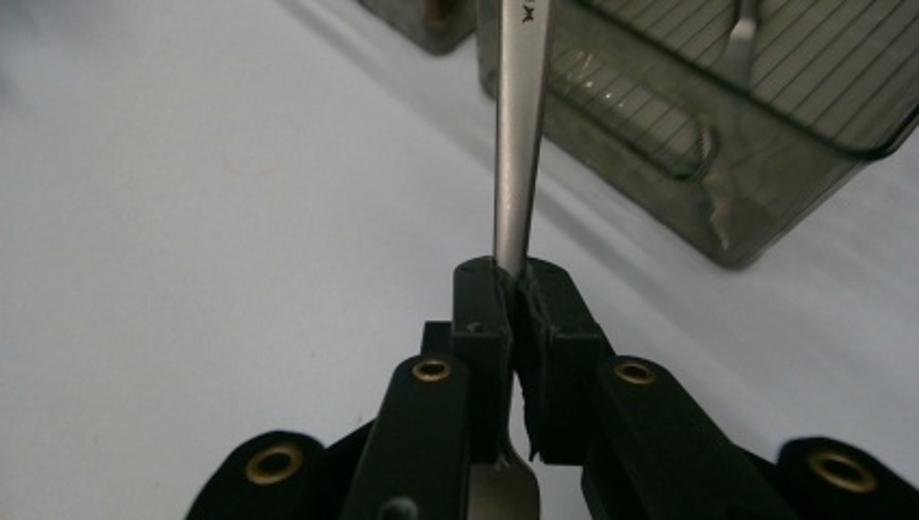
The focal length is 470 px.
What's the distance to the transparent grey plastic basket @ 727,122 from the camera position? 13.8 cm
